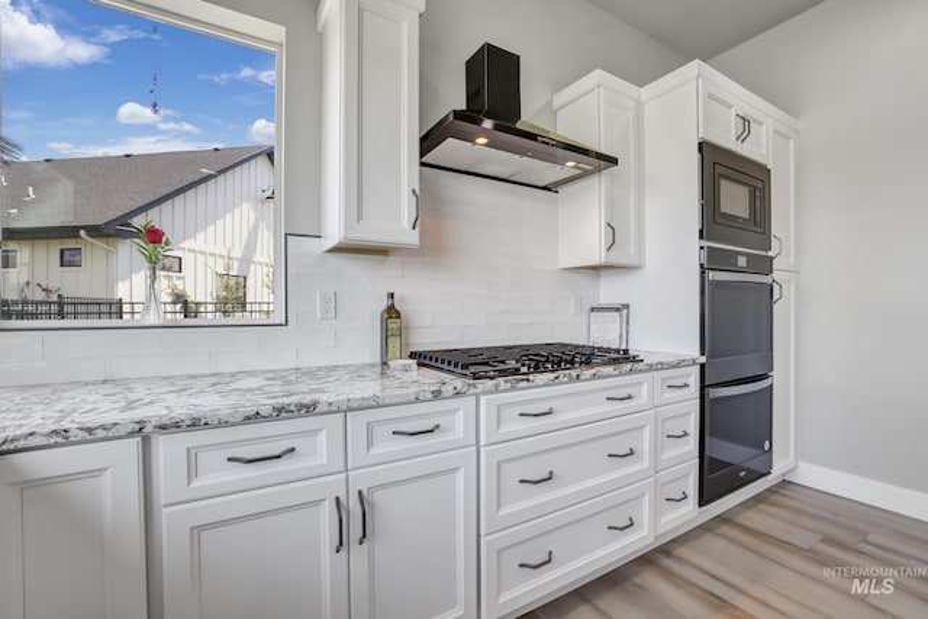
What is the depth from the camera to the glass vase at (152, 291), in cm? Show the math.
Opposite edges: (152, 264), (152, 323)
Physical span parallel to the image plane ~ 21.4 cm
Span in the image = 323 - 264 = 59 px
Focal length ~ 430 px
Distance = focal length * physical span / span in the image = 430 * 21.4 / 59 = 156.0 cm
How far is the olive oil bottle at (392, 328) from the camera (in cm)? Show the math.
Opposite edges: (391, 292), (391, 361)
Physical span parallel to the image plane ~ 30.0 cm
Span in the image = 361 - 292 = 69 px
Distance = focal length * physical span / span in the image = 430 * 30.0 / 69 = 187.0 cm
